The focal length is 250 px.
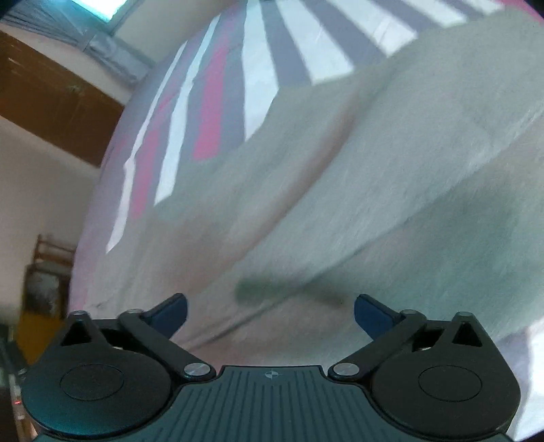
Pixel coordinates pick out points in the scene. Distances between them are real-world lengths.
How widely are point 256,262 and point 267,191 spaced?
67mm

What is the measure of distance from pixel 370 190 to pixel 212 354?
0.195m

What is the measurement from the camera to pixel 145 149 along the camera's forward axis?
19.82 inches

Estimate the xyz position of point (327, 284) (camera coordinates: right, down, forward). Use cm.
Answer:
(4.0, 3.4, 17.7)

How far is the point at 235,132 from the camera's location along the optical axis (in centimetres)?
30.3

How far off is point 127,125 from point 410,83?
0.875 meters

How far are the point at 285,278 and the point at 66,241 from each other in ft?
8.178

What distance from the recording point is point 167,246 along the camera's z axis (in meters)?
0.290

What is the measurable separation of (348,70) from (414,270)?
0.223m

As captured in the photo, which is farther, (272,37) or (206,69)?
(206,69)

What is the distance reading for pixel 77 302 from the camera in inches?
20.44

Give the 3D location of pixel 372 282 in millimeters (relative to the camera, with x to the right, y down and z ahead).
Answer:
(68, 31, 160)

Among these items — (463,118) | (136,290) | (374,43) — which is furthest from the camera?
(136,290)

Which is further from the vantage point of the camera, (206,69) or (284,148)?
(206,69)

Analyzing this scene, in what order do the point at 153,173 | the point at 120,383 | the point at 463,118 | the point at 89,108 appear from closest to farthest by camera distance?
the point at 120,383 < the point at 463,118 < the point at 153,173 < the point at 89,108

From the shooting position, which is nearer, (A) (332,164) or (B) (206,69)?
(A) (332,164)

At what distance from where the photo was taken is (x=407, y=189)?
0.537 feet

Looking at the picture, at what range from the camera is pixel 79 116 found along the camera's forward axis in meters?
1.344

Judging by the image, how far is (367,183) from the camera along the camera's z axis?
0.601ft

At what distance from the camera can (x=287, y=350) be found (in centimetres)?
17.6

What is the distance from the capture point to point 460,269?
0.128 meters

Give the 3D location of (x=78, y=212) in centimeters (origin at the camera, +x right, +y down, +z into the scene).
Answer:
(-182.2, -23.0, 188.5)

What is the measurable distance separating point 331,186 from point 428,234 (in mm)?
87
